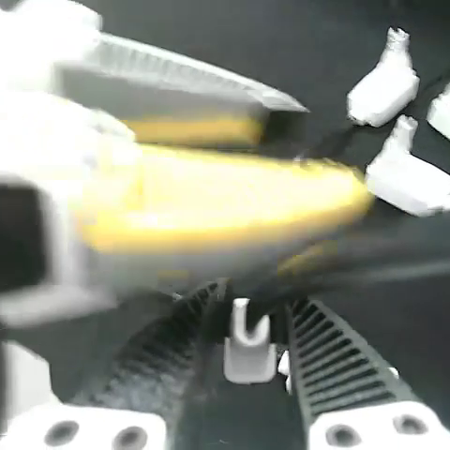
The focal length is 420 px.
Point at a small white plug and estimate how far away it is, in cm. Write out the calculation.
Position in the image: (249, 349)
Endpoints: (224, 341), (271, 341)
Size in the image = 271 - 224 = 47 px
Real size ≈ 1.3 cm
Distance = focal length × real size / size in the image = 420 × 1.3 / 47 = 11.6 cm
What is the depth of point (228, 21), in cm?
39.1
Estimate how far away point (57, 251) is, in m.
0.07
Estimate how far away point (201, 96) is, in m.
0.12
